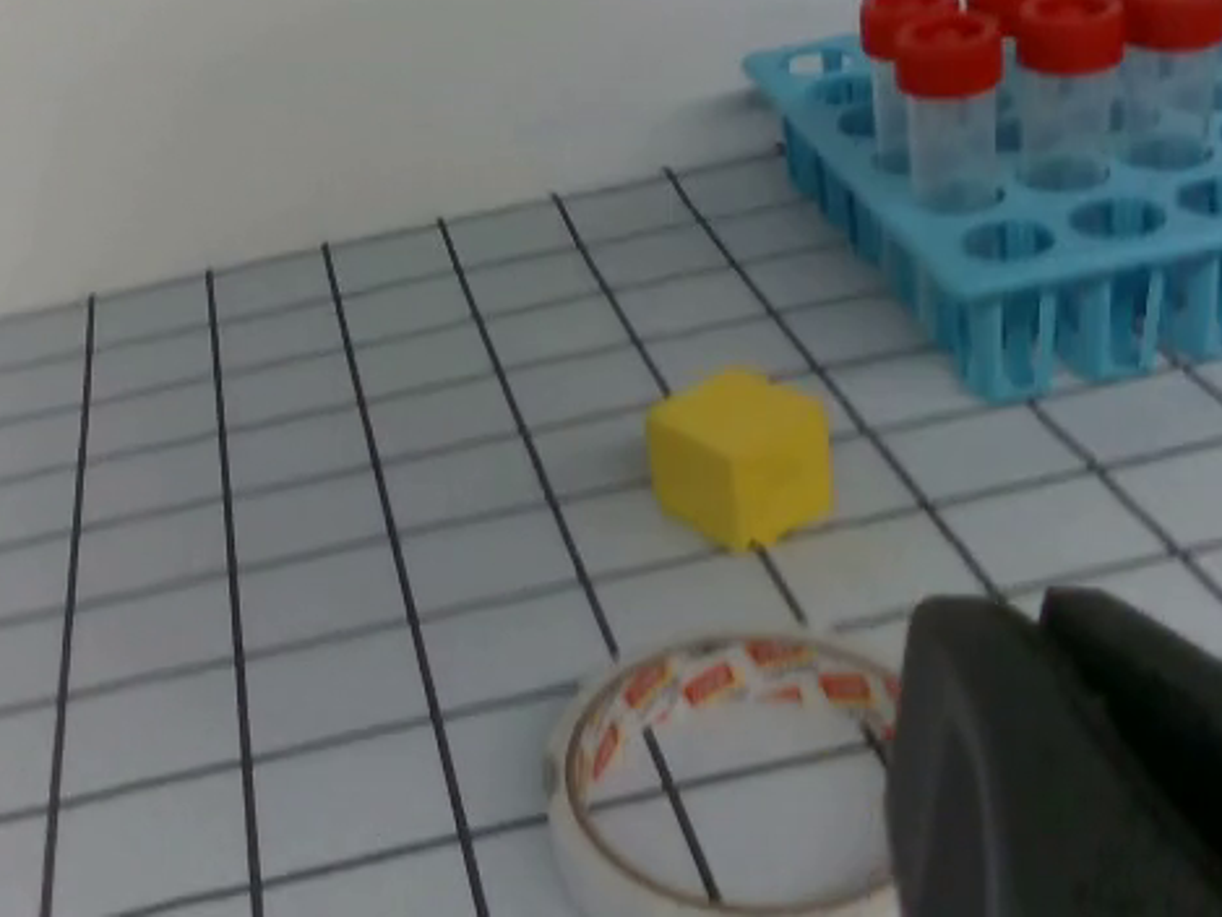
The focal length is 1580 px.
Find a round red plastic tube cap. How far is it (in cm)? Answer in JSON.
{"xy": [1173, 3], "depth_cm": 45.0}
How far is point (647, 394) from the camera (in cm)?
55.7
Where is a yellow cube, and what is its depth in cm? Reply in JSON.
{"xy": [738, 446], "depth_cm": 45.1}
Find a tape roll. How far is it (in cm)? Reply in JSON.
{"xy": [699, 676], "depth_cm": 41.0}
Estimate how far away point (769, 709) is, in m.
0.408
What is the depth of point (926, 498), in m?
0.479
